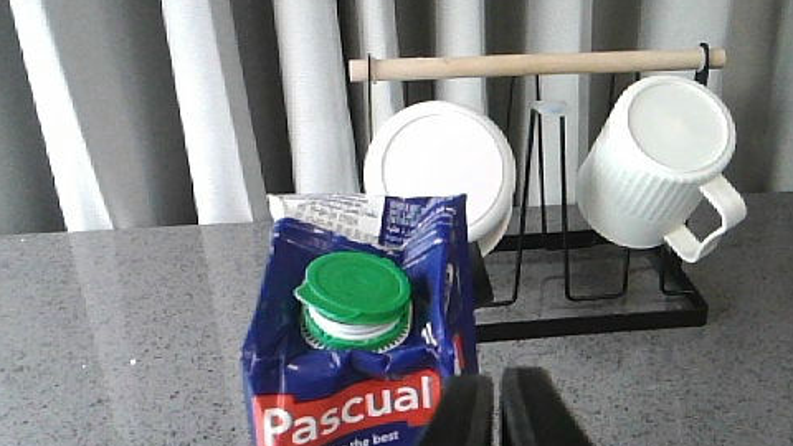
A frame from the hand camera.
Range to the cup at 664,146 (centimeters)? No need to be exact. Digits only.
48
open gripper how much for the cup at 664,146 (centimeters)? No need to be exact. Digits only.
10
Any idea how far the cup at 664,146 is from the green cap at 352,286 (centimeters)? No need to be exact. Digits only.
30
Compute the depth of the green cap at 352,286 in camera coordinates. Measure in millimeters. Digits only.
229
